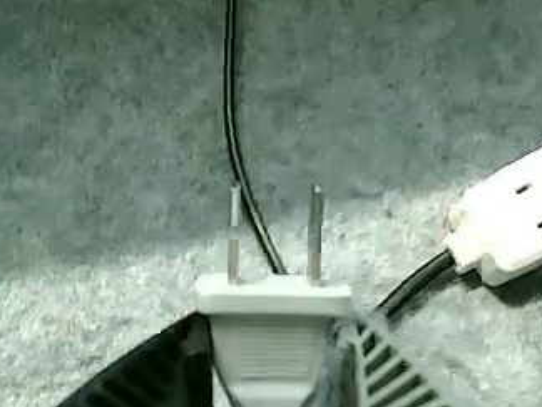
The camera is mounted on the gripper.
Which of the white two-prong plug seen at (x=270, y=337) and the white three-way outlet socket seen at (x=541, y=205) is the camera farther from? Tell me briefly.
The white three-way outlet socket is the more distant one.
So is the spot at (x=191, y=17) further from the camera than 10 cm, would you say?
yes
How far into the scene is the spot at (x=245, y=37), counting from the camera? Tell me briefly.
I'd estimate 26.1 cm.
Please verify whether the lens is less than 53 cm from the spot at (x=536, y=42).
yes
